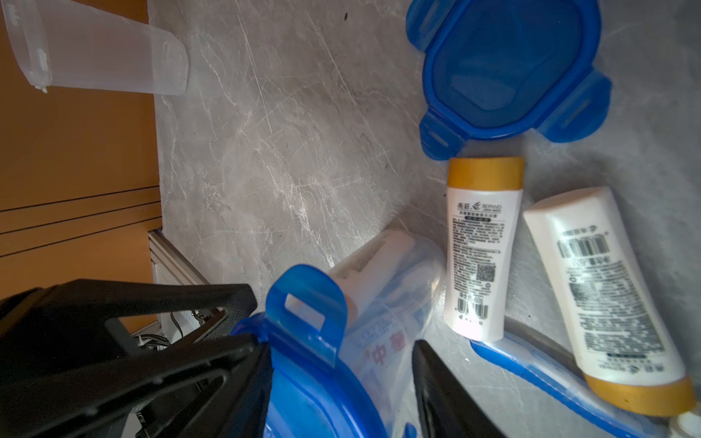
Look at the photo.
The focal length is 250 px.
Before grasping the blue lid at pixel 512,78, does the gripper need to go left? no
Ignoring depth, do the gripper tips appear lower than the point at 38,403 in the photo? no
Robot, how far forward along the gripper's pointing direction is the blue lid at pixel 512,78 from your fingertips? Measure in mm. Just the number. 98
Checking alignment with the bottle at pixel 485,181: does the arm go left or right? right
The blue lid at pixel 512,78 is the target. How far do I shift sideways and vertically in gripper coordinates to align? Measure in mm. right: 97, then up: 90
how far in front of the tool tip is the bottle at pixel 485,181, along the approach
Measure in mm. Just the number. 81
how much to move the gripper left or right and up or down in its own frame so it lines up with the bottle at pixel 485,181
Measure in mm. right: 86, then up: 37
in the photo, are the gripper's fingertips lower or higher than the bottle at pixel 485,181 lower
